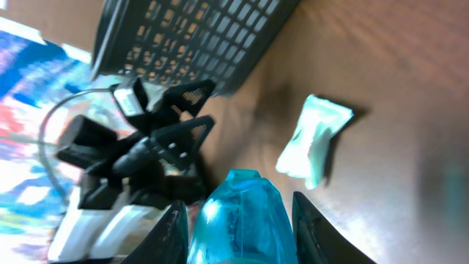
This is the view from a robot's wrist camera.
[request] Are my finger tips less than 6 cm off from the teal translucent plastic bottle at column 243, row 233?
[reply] Yes
